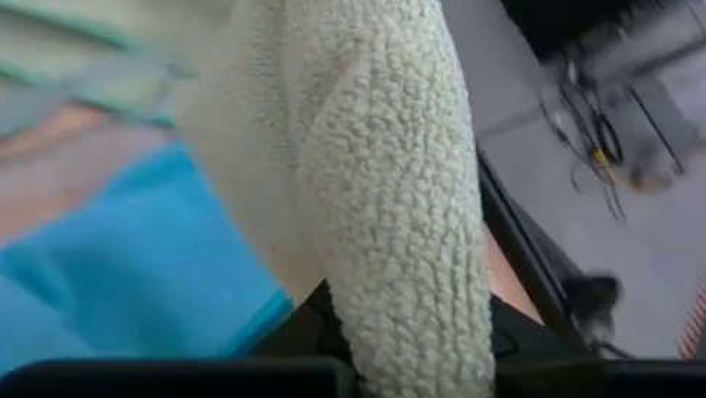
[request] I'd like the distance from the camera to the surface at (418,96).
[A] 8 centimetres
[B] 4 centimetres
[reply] A
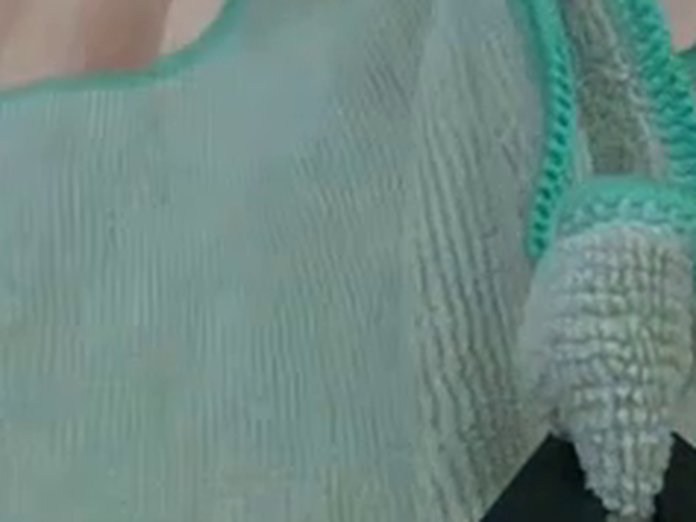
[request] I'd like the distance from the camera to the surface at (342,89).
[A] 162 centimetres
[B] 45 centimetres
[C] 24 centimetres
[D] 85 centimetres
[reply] C
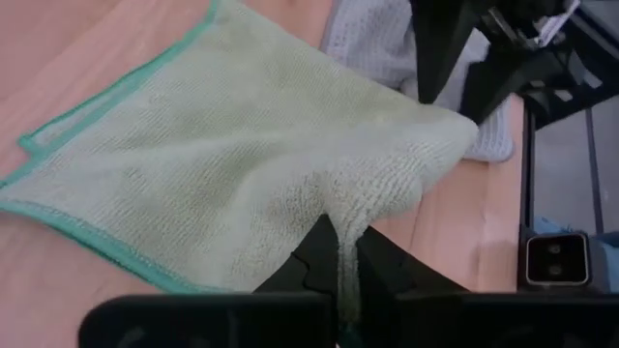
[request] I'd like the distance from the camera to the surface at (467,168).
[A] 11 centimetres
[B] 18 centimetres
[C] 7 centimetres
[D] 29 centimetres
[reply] D
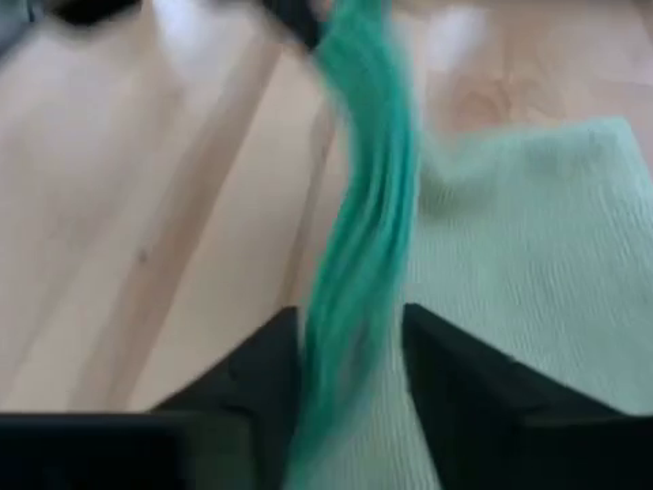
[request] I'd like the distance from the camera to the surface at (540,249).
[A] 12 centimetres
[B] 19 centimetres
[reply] B
